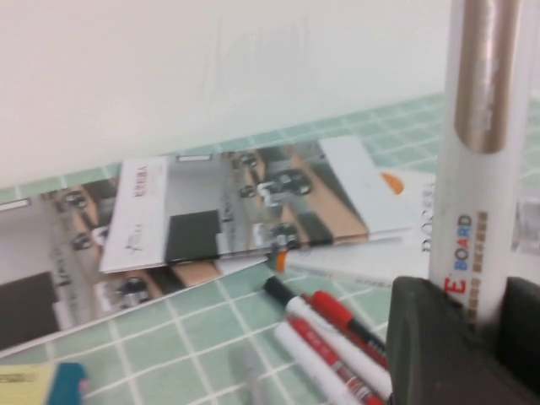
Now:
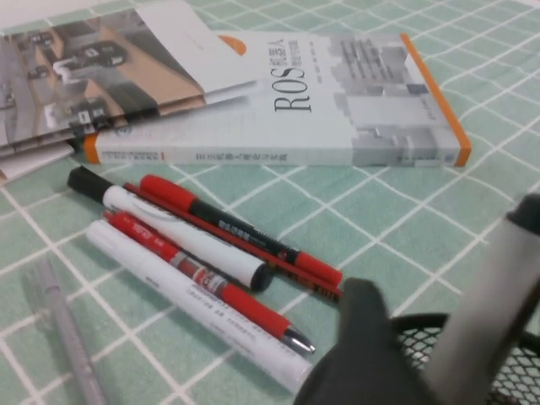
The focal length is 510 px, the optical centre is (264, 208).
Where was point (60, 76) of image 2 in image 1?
[263, 197]
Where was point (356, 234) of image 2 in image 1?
hidden
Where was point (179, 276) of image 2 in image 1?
[337, 380]
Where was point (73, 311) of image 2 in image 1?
[261, 389]
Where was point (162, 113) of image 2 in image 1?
[335, 243]
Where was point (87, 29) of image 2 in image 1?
[282, 156]
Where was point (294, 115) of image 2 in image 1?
hidden
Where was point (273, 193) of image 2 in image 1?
hidden
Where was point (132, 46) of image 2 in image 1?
[316, 178]
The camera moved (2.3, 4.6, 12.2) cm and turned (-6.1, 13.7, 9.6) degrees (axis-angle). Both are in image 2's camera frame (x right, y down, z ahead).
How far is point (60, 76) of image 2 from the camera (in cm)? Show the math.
Same point in image 1: (263, 197)
Lens distortion: small
Without the rotation = (263, 197) rotated by (6.1, -13.7, -9.6) degrees = (132, 152)
Shift in y = 152 - 76 = 76 px
Pixels from centre = 152 - 208 = -56 px
Depth = (focal length * move down - pixels from centre * move ahead) / shift = (510 * 4.6 - (-56) * 12.2) / 76 = (2346 - (-683.2)) / 76 = 3029.2 / 76 = 39.9 cm
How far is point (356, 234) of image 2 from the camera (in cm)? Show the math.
Same point in image 1: hidden, so can't triangulate
Estimated depth ≈ 31.1 cm
